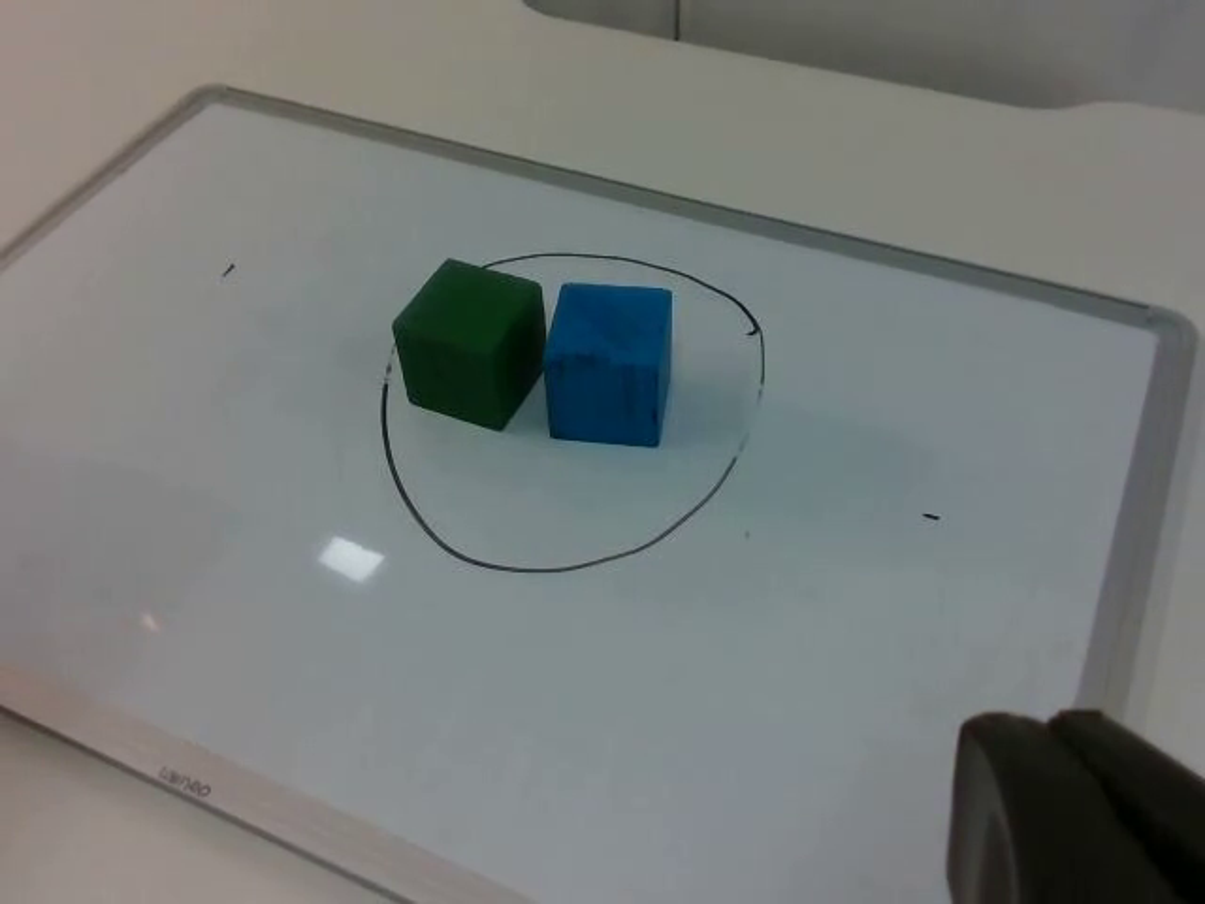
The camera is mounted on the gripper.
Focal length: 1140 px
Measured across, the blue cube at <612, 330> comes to 5.4 cm.
